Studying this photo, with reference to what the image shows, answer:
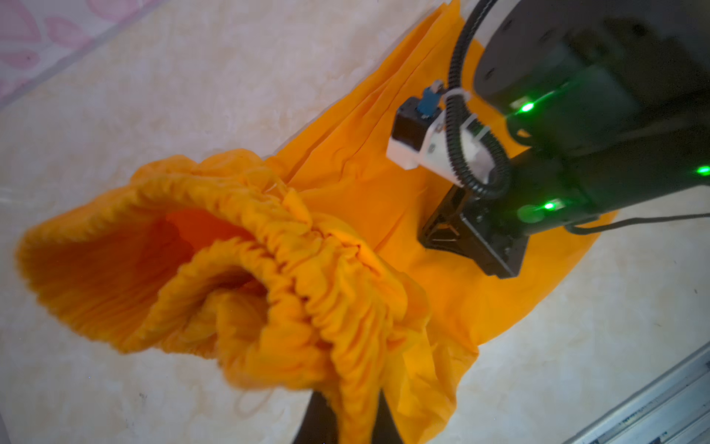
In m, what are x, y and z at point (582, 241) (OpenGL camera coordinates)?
(0.270, -0.022, -0.286)

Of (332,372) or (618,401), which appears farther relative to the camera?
(618,401)

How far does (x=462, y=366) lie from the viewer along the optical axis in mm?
272

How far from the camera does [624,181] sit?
0.132 m

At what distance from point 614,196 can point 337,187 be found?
22.0 centimetres

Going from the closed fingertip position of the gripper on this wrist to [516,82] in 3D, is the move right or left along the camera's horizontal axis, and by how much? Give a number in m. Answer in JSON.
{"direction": "right", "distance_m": 0.075}

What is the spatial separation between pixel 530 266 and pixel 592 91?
0.751ft

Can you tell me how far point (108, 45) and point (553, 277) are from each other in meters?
0.647

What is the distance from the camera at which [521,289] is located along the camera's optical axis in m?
0.282

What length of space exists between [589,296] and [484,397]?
0.163 m

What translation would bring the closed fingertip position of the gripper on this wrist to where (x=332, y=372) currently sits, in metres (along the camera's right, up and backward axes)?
(-0.004, 0.010, 0.023)

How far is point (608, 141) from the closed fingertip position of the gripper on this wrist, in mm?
156

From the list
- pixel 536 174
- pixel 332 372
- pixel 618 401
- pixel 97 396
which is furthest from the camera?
pixel 97 396

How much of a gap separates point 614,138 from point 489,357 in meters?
0.247

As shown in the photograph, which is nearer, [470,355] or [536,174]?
[536,174]

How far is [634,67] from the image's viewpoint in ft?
0.301

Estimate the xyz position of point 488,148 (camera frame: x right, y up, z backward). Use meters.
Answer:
(0.103, 0.050, -0.182)

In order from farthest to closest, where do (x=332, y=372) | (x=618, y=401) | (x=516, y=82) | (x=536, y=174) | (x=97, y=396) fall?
(x=97, y=396) → (x=618, y=401) → (x=536, y=174) → (x=516, y=82) → (x=332, y=372)

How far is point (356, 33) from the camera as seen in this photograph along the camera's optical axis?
0.331 m

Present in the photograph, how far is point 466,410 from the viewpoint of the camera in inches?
10.97

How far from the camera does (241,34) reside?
1.117 feet

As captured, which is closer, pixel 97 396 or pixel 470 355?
pixel 470 355

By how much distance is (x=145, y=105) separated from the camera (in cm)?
33.7

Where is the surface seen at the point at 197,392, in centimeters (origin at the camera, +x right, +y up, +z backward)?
(-17.8, -18.9, -29.4)

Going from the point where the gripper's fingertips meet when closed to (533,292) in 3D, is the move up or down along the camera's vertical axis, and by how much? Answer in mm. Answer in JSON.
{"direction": "down", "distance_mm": 24}

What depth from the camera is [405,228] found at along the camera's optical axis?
28.8cm

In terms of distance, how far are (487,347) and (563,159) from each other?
220mm
